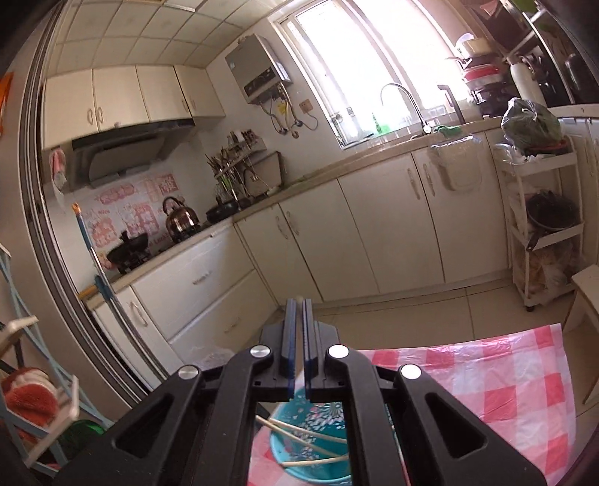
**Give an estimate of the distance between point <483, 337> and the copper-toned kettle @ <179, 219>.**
70.9 inches

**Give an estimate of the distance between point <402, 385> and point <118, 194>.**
73.4 inches

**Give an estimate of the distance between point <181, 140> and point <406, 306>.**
74.4 inches

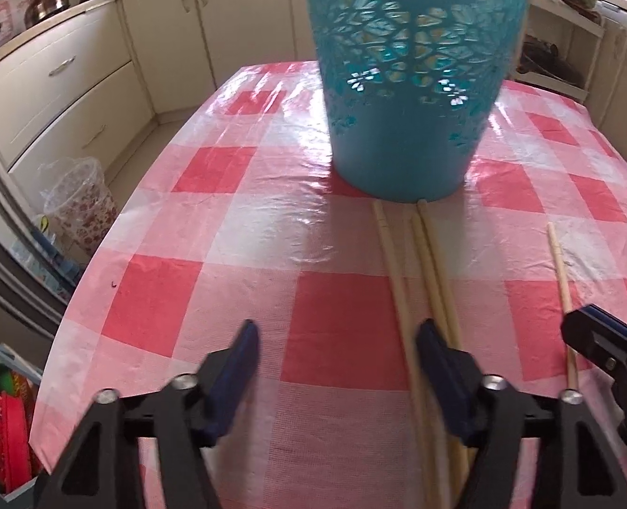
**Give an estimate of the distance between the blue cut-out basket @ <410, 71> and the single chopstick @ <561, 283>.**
5.7 inches

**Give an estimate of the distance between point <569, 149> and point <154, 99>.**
60.3 inches

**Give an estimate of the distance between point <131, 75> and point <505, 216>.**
57.6 inches

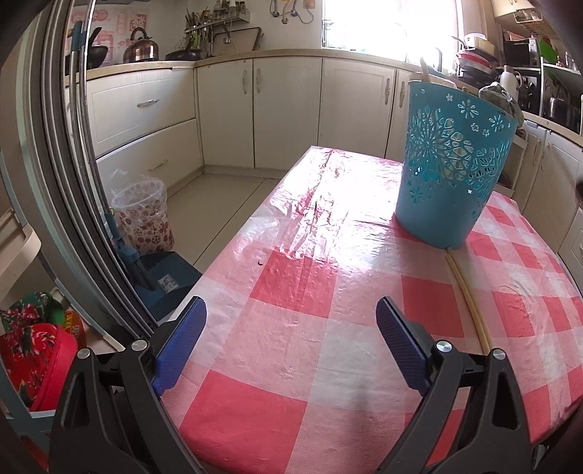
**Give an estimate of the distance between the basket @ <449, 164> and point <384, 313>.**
5.9 inches

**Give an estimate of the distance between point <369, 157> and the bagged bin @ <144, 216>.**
28.0 inches

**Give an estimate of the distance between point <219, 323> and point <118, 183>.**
34.1 inches

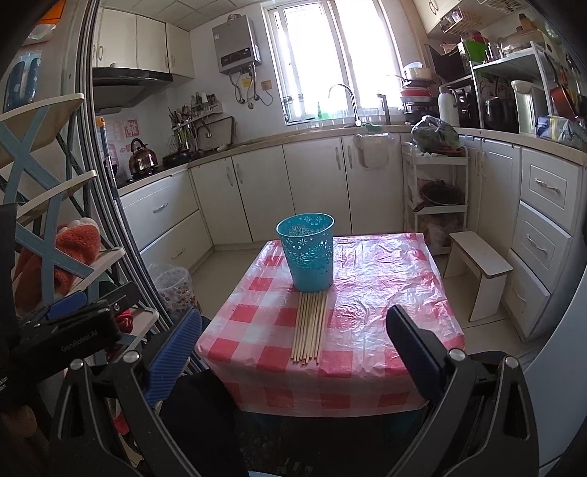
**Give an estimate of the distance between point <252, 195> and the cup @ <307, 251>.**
46.4 inches

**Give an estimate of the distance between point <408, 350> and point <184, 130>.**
90.1 inches

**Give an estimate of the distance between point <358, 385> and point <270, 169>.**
53.7 inches

